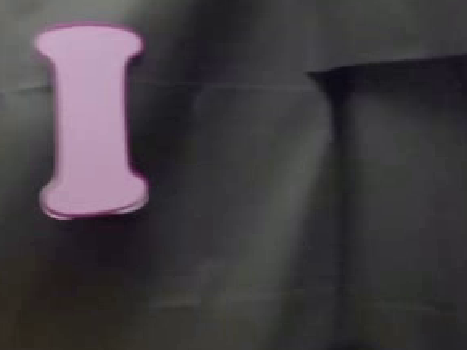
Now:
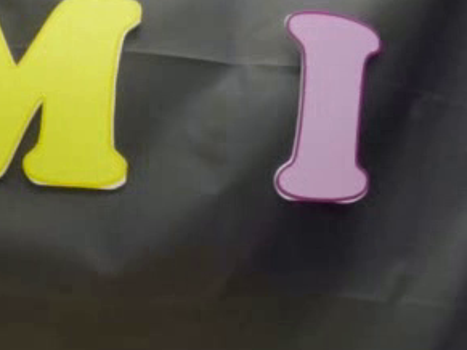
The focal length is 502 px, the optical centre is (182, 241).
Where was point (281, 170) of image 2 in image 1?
[46, 192]
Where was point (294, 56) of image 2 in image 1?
[47, 75]
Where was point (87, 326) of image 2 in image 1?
out of view
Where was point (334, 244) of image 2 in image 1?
[132, 255]
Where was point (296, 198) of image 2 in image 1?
[68, 216]
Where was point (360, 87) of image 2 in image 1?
[123, 92]
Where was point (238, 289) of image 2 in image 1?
[42, 315]
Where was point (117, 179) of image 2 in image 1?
out of view
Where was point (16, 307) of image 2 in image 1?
out of view
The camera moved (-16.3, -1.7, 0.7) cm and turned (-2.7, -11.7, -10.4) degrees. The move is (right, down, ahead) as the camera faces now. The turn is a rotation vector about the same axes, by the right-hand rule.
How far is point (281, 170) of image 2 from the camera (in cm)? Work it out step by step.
Same point in image 1: (46, 192)
Lens distortion: too large to triangulate
Depth: about 73.4 cm
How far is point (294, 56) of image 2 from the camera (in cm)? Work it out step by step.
Same point in image 1: (47, 75)
Lens distortion: too large to triangulate
Depth: about 71.8 cm
